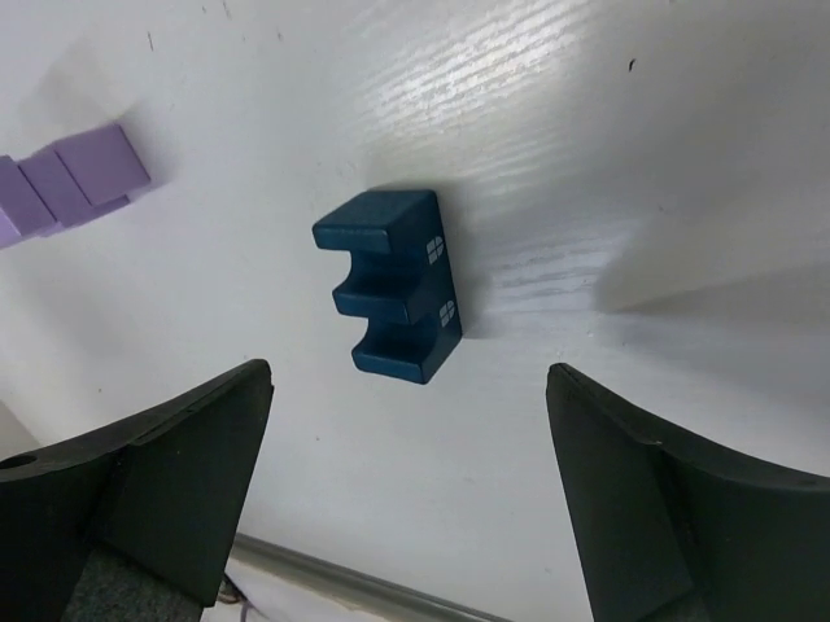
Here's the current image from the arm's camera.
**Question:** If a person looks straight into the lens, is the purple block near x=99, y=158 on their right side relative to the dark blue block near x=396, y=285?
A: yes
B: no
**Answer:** A

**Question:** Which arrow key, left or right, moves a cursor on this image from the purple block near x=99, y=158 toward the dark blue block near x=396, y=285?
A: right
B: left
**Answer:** A

